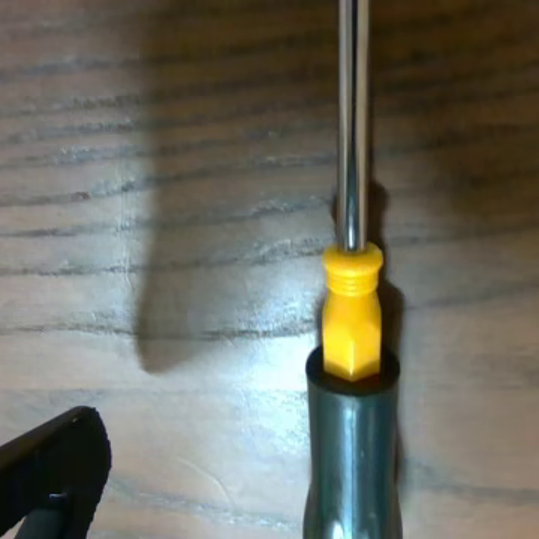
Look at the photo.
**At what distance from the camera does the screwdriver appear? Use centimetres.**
10.1 cm

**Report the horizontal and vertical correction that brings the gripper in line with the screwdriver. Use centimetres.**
Right by 0.6 cm, then down by 1.8 cm

